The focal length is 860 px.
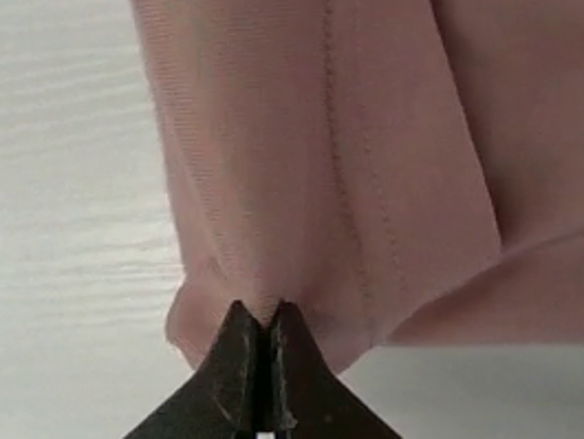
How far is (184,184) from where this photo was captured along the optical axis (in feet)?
0.612

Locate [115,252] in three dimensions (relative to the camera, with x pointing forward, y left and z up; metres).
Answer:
(0.204, 0.042, -0.008)

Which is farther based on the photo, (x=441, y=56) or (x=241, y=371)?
(x=441, y=56)

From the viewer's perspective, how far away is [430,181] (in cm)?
16.7

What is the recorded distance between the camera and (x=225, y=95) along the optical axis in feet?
0.490

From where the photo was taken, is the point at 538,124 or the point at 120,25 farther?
the point at 120,25

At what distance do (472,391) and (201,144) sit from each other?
3.26 inches

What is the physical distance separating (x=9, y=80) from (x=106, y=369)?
2.89 inches

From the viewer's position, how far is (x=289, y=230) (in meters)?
0.152

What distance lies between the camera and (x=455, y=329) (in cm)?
17.9

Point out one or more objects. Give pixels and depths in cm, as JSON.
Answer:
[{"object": "stitched hem", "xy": [382, 80], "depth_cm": 16.5}]

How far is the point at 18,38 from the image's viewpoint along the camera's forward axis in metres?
0.201

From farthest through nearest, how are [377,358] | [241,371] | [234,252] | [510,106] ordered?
[377,358], [510,106], [234,252], [241,371]

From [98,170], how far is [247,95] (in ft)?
0.213

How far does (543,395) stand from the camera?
0.184 metres

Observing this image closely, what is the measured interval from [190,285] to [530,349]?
0.075m

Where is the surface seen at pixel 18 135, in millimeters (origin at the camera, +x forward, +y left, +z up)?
(205, 66, 20)

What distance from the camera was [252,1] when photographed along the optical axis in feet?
0.489
